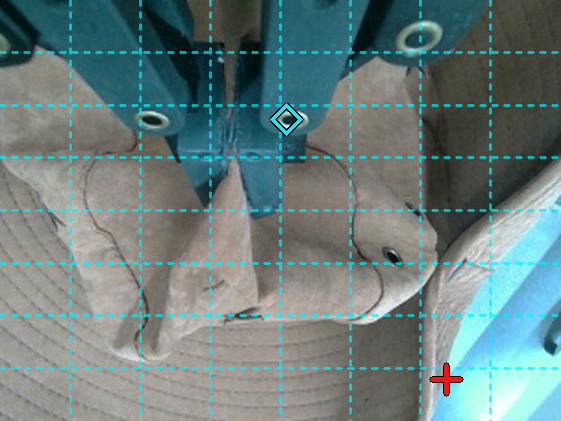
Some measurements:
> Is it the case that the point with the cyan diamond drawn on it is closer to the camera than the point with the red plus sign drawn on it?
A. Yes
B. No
A
